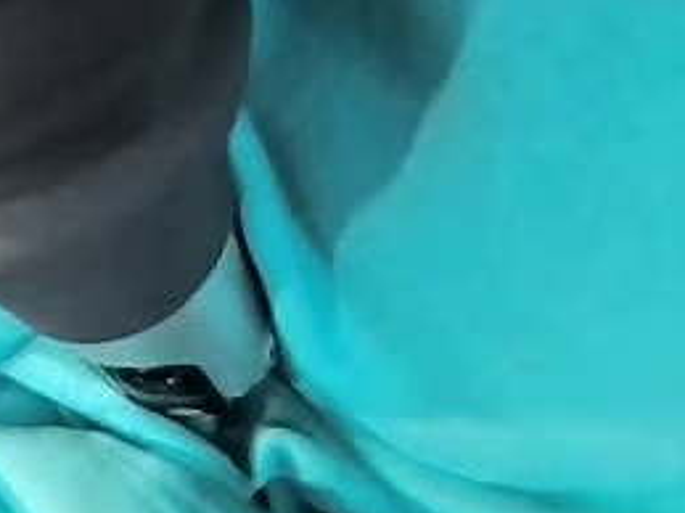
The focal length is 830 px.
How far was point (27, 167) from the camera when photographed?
63mm

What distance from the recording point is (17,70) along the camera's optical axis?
0.056 metres

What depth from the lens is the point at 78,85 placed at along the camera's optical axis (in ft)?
0.196

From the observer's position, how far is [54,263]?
0.241 ft

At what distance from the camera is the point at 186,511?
3.50 inches

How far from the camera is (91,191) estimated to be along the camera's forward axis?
0.223 ft

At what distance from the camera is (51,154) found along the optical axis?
6.3 centimetres

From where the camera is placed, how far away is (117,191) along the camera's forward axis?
6.9 centimetres

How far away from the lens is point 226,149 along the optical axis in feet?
0.263

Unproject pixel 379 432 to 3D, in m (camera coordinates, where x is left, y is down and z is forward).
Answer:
(-0.004, 0.021, 0.097)
